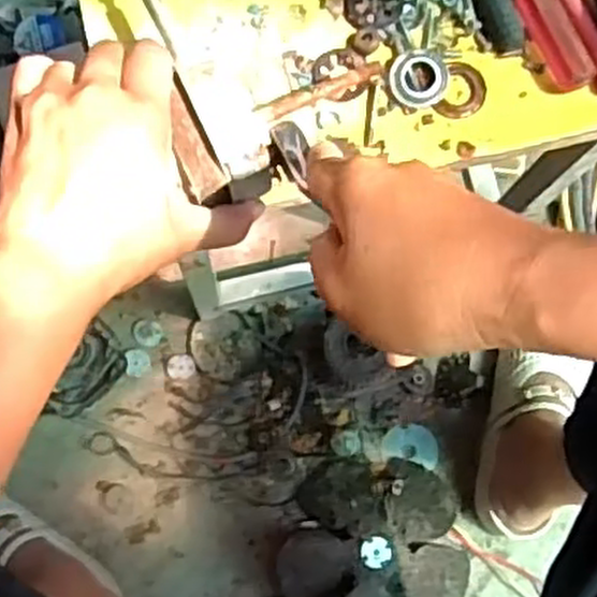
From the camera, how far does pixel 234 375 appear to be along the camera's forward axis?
89.4 centimetres

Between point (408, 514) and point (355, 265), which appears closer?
point (355, 265)

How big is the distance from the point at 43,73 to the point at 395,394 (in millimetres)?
565

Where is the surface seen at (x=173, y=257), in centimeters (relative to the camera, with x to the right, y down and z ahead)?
(-5.9, -1.9, 40.5)

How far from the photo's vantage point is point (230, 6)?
0.51 metres

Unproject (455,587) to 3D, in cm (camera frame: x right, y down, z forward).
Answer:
(15.8, 29.0, 84.0)

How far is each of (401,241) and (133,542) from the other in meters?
0.66

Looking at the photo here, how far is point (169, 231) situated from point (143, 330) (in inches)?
20.27

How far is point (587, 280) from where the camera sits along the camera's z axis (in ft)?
0.88

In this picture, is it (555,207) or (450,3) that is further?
(555,207)

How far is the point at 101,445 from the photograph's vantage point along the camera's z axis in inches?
34.63

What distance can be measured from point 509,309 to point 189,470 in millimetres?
647

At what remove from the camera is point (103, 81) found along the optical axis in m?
0.38

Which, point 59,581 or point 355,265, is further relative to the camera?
point 59,581

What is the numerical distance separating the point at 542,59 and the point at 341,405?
47.9 centimetres

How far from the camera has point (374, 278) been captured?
304 millimetres

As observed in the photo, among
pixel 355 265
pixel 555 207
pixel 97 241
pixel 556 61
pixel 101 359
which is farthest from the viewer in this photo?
pixel 555 207

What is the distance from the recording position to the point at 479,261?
0.943 feet

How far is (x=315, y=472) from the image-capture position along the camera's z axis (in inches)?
33.50

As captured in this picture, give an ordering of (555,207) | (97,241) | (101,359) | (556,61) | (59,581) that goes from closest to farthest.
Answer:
(97,241) < (556,61) < (59,581) < (101,359) < (555,207)

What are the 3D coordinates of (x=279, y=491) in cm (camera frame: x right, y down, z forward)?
(-1.9, 19.4, 84.5)

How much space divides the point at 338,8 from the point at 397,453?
20.15 inches

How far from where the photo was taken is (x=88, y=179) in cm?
37.0
